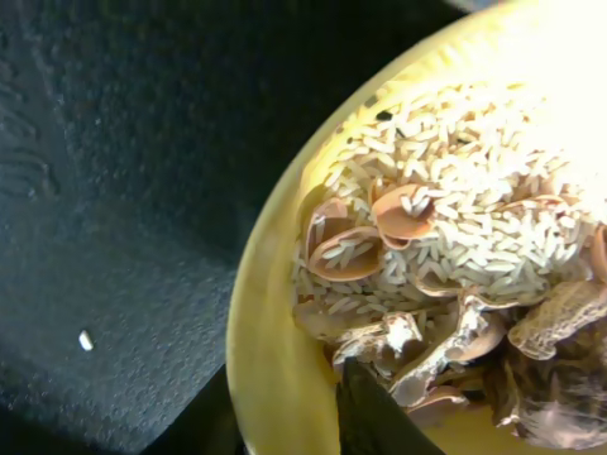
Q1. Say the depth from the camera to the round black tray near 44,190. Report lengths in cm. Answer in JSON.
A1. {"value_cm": 10.3}

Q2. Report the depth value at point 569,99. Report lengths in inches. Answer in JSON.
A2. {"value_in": 3.9}

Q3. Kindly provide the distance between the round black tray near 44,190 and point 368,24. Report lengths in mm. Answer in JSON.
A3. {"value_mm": 91}

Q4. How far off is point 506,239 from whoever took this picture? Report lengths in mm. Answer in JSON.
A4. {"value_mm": 107}

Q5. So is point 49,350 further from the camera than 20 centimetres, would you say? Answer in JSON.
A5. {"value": false}

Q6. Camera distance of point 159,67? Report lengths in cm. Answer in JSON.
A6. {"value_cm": 9.7}

